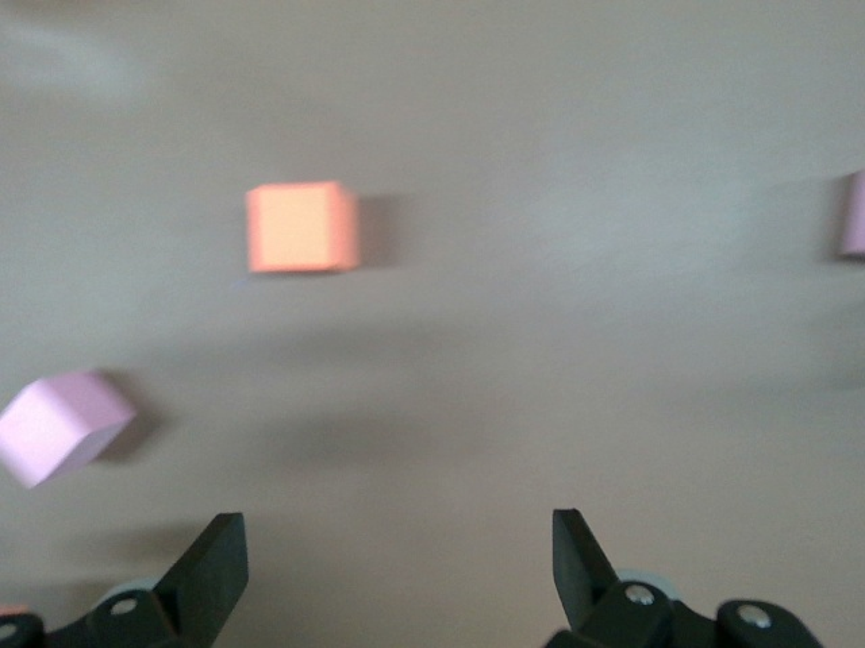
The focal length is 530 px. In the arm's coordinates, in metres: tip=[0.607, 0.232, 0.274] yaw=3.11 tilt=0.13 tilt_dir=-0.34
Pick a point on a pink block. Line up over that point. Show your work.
Pink block: at (60, 425)
Spot straight below the gripper: (461, 371)
Offset right in the image ~ -0.312 m
Offset up in the image ~ -0.033 m
Image right, in the arm's axes = (cos(yaw), sin(yaw)) = (cos(3.11), sin(3.11)) = (-1.000, 0.032)
Image up, in the arm's axes = (-sin(yaw), cos(yaw)) = (-0.032, -1.000)
Move = offset right * image right + offset up * image up = -0.312 * (-1.000, 0.032) + (-0.033) * (-0.032, -1.000) = (0.313, 0.023) m
New position = tip + move = (0.607, 0.232) + (0.313, 0.023) = (0.920, 0.255) m
Length of the move = sqrt(0.313**2 + 0.023**2) = 0.314 m
Lined up before the move (within 0.02 m)? 0.314 >= 0.02, so no
